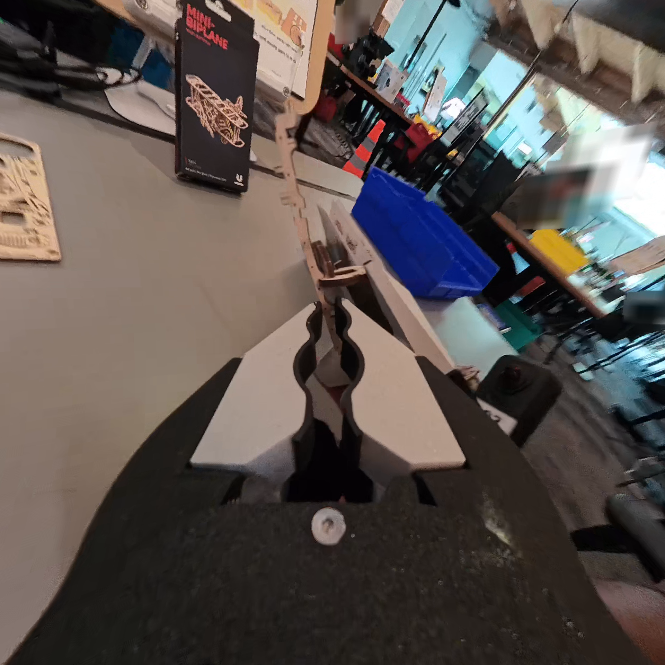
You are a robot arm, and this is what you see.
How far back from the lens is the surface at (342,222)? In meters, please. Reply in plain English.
The distance between the lens and the surface at (342,222) is 0.395m.
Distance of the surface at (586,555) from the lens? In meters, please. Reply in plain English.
Measured from the camera, the surface at (586,555) is 1.246m away.
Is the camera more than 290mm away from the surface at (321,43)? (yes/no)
Yes
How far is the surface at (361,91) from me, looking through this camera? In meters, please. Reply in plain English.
Relative to the camera, the surface at (361,91) sits at a depth of 2.462m.
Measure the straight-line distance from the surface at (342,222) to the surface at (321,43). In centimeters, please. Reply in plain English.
As the crow flies, the surface at (342,222) to the surface at (321,43) is 32.7cm.
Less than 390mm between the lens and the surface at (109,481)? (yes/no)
Yes
